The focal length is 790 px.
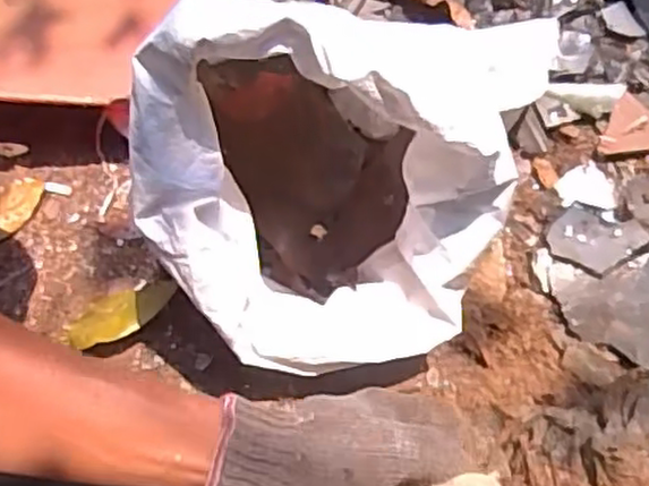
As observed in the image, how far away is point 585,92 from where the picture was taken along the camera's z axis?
2.385ft

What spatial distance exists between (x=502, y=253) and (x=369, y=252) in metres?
0.128

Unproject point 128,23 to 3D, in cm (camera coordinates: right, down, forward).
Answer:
(-19.5, -21.9, 76.9)

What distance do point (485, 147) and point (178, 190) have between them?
0.190 metres

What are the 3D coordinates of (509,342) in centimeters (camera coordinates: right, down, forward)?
(14.9, 8.1, 65.1)

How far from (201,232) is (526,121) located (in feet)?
1.201

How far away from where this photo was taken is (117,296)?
66.4 cm

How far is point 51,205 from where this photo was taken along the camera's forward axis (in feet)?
2.316

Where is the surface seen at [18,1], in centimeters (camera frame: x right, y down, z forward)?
(-30.9, -24.4, 77.3)

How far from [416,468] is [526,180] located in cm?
40.0

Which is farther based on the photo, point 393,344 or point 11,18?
point 11,18

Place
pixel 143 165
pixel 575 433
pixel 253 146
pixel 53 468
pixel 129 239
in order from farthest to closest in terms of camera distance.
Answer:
1. pixel 129 239
2. pixel 253 146
3. pixel 575 433
4. pixel 143 165
5. pixel 53 468

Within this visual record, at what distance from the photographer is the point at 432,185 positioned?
0.536 meters

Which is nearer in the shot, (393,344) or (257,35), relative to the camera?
(257,35)

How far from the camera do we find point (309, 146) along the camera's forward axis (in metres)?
0.631

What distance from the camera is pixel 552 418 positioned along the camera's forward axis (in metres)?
0.564

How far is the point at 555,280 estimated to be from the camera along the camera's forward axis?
0.683 m

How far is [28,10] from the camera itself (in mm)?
768

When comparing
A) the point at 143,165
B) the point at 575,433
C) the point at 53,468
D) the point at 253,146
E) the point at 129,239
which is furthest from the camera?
the point at 129,239

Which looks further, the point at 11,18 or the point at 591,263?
the point at 11,18

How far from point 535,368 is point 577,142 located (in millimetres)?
220

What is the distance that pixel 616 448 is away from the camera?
0.538 m

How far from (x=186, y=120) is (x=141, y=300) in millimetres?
239
